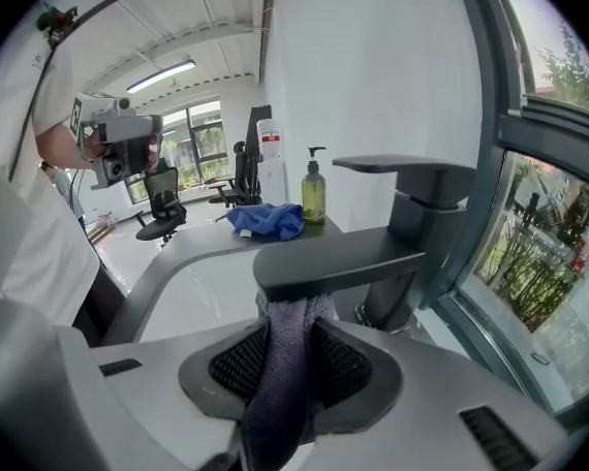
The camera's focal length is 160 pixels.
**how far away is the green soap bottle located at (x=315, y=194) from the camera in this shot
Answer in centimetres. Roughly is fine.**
37 cm

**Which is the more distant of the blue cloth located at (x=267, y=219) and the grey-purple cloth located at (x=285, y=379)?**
the blue cloth

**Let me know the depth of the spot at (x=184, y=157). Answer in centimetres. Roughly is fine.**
346 cm

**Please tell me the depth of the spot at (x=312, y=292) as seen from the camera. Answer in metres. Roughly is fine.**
0.09 m

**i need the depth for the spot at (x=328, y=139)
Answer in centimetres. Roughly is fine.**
56 cm

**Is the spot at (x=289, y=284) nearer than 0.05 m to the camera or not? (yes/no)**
no

